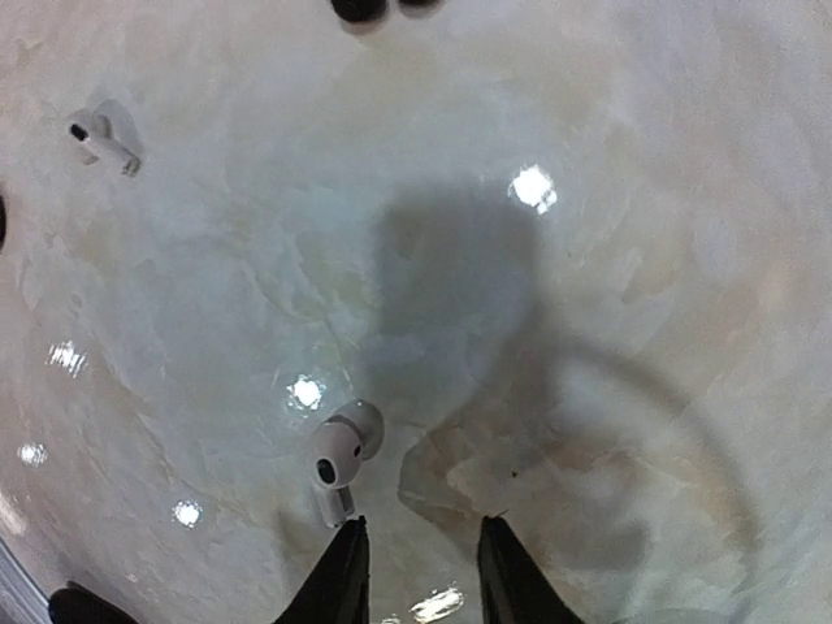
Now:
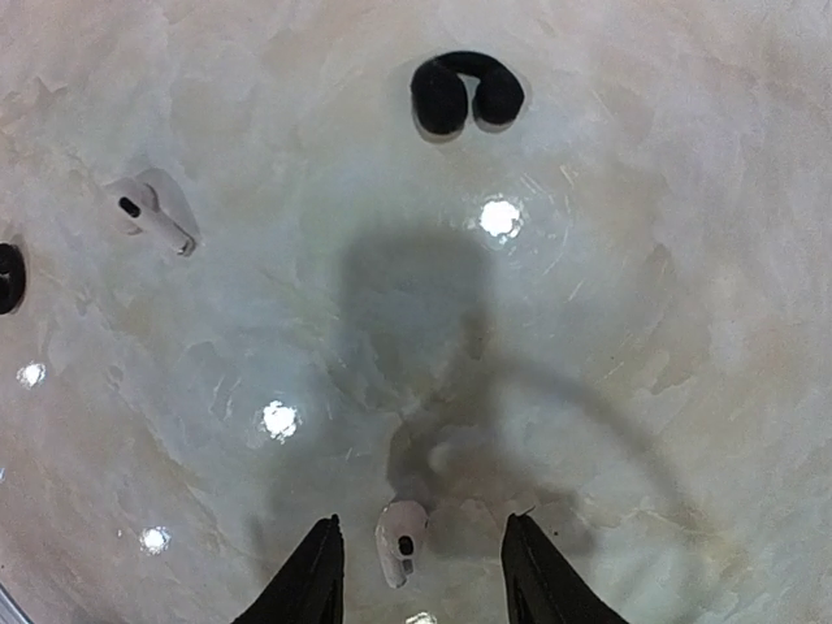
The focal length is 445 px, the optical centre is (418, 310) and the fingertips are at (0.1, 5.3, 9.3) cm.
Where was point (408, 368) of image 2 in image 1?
[334, 270]
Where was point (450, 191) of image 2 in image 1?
[376, 84]
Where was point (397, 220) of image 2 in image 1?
[321, 117]
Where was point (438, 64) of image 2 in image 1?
out of view
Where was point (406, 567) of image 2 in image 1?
[344, 503]
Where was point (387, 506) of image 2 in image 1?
[319, 427]
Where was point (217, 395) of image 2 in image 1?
[158, 313]
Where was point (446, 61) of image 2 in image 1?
out of view
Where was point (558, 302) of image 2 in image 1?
[498, 188]
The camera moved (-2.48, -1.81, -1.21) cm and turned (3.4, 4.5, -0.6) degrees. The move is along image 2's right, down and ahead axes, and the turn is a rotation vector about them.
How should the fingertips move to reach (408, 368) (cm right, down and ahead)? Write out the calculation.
In image 1: (334, 270)
Lens distortion: small
With the camera's turn undone = (334, 270) rotated by (-3.4, -4.5, 0.6) degrees = (298, 295)
Disparity in x = 298 - 408 = -110 px
Pixels from centre = 298 - 418 = -120 px
Depth = (focal length × move right - pixels from centre × move ahead) / disparity = (445 × (-2.48) - (-120) × (-1.21)) / (-110) = (-1103.6 - 145.2) / (-110) = -1248.8 / (-110) = 11.4 cm
Right of the camera = (x - centre x) × depth / focal length = (408 - 418) × 11.4 / 445 = -0.3 cm
Down from the camera = (y - centre y) × depth / focal length = (368 - 310) × 11.4 / 445 = 1.5 cm
Offset = (right, down, depth) - fingertips = (-0.3, 1.5, 11.4) - (0.1, 5.3, 9.3) = (-0.4, -3.8, 2.1) cm
Between the fingers? no
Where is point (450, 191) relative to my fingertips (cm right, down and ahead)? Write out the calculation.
In image 1: (376, 84)
Lens distortion: significant, but it mostly cancels in the depth
With the camera's turn undone = (376, 84) rotated by (-3.4, -4.5, 0.6) degrees = (344, 114)
Disparity in x = 344 - 450 = -106 px
Pixels from centre = 344 - 418 = -74 px
Depth = (focal length × move right - pixels from centre × move ahead) / disparity = (445 × (-2.48) - (-74) × (-1.21)) / (-106) = (-1103.6 - 89.54) / (-106) = -1193.14 / (-106) = 11.3 cm
Right of the camera = (x - centre x) × depth / focal length = (450 - 418) × 11.3 / 445 = 0.8 cm
Down from the camera = (y - centre y) × depth / focal length = (191 - 310) × 11.3 / 445 = -3.0 cm
Offset = (right, down, depth) - fingertips = (0.8, -3.0, 11.3) - (0.1, 5.3, 9.3) = (0.7, -8.3, 2.0) cm
Between the fingers? no
